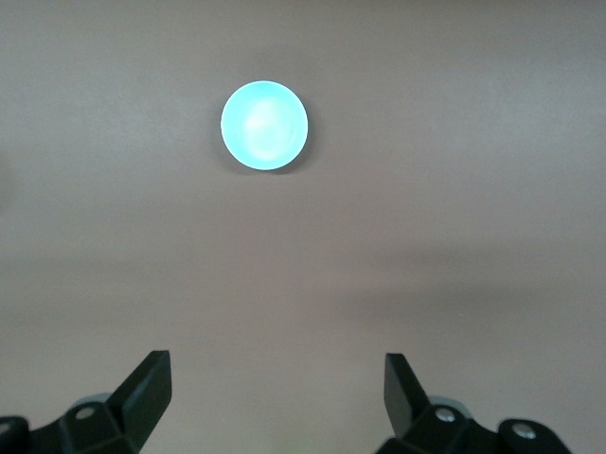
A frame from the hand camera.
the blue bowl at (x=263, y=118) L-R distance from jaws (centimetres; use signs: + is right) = -5
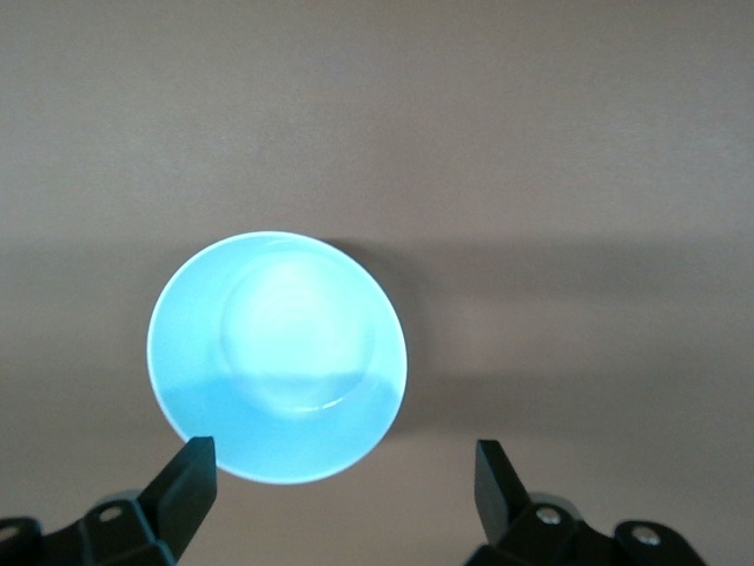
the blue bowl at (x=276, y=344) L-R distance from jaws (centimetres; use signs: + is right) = -4
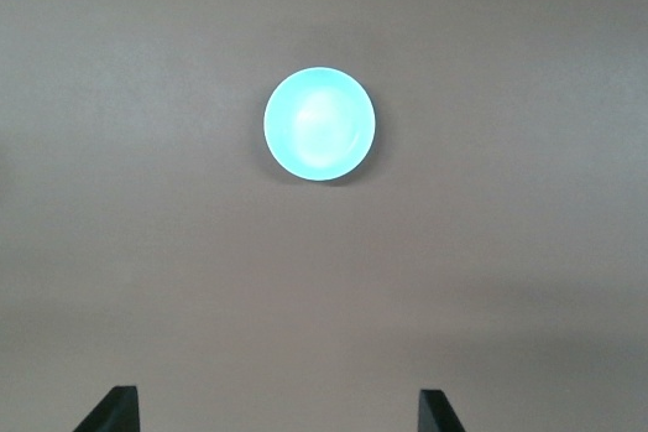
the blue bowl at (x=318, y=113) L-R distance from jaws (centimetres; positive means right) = 2
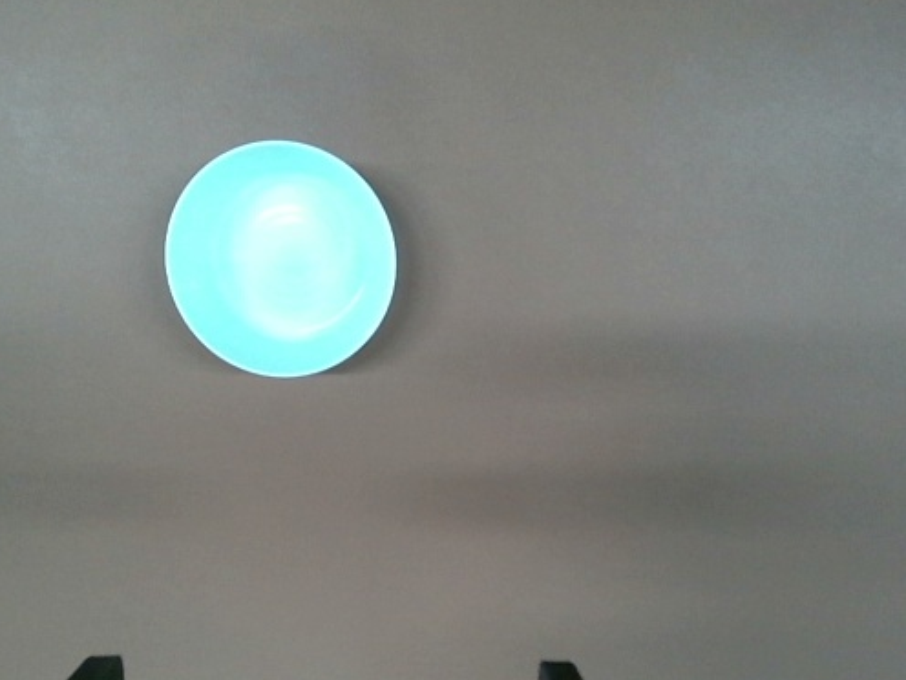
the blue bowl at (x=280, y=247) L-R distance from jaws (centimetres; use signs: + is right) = -5
